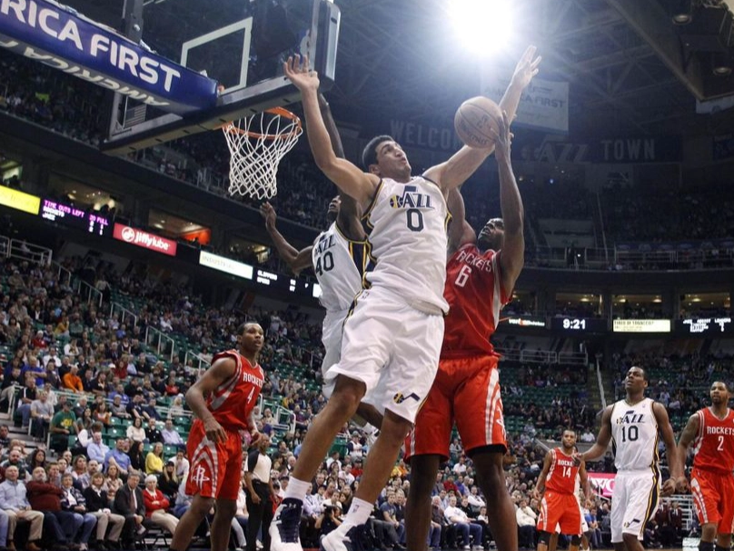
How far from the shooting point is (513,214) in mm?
4403

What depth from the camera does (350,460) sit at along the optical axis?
1719 centimetres

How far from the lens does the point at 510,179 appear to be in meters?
4.37

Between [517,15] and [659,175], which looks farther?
[659,175]

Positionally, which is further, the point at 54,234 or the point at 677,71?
the point at 54,234

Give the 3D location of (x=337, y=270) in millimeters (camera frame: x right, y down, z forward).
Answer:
(-202, -35, 5814)

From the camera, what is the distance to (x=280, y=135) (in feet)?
36.4

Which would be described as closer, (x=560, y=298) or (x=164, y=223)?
(x=164, y=223)

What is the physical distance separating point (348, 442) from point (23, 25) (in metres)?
14.1

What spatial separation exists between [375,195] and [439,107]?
3258 cm

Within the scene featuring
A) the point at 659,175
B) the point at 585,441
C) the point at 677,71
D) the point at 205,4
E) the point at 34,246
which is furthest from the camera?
the point at 659,175

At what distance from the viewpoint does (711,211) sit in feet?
119

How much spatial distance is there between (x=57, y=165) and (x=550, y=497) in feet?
67.9

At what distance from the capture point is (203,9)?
30.2ft

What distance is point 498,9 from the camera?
21.7 metres

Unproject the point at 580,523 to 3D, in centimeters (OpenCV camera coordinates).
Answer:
(274, 319, 1079)

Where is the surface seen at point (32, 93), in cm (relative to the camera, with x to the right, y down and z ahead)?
(-976, -532, 2498)

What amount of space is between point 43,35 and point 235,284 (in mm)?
24386

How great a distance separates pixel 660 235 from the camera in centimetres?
3649

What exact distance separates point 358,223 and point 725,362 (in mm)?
32750

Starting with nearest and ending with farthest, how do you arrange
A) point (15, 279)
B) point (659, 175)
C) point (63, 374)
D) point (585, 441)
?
point (63, 374), point (15, 279), point (585, 441), point (659, 175)

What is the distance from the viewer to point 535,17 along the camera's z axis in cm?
2571

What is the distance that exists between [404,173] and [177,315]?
2196 cm
